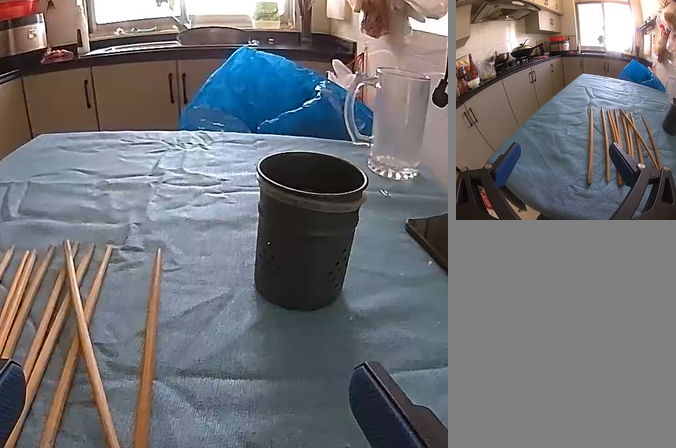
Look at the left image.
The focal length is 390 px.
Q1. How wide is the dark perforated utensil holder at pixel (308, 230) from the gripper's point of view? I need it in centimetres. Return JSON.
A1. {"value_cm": 7.1}

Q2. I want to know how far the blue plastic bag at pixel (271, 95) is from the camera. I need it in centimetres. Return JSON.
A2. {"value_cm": 86.0}

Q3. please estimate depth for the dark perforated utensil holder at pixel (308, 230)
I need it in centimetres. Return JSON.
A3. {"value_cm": 25.3}

